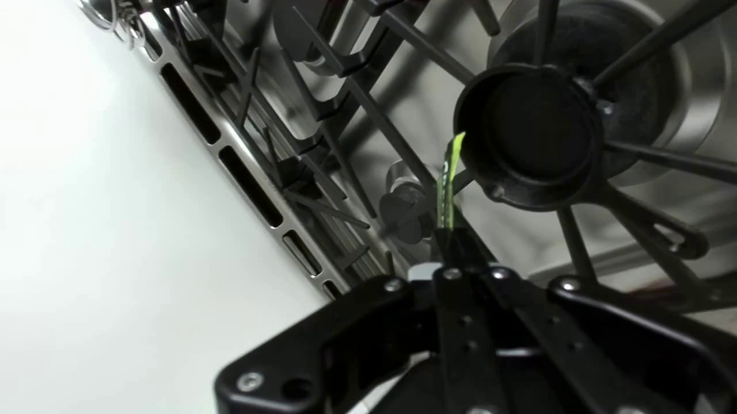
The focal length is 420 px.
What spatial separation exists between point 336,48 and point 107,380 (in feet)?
1.523

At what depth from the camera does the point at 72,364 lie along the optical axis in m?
0.490

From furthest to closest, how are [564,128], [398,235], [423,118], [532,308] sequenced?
1. [398,235]
2. [423,118]
3. [564,128]
4. [532,308]

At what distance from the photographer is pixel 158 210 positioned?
590 millimetres

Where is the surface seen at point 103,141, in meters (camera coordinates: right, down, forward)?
(-0.376, -0.094, 0.592)

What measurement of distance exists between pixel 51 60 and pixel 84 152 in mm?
146

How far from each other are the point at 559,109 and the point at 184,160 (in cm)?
54.8

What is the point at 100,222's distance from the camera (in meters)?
0.557

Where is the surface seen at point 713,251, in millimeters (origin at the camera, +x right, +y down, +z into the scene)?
(217, 27, 269)

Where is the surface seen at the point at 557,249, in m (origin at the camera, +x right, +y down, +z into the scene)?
(0.158, 0.035, 0.358)

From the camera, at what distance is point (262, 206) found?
1.997 ft

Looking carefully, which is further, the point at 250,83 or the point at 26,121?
the point at 26,121

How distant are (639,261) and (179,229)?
0.545 meters

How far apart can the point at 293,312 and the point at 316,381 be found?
555 mm

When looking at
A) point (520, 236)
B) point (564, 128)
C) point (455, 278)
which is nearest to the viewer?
point (455, 278)

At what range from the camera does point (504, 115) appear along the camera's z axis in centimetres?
25.7

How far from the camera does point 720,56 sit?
0.773 ft

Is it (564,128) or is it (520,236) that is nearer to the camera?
(564,128)

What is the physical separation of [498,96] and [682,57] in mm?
103

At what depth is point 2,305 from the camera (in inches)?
19.10

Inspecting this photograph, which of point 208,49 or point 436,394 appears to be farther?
point 208,49

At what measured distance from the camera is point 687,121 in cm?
25.5

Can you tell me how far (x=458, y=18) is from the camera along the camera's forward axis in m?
0.347
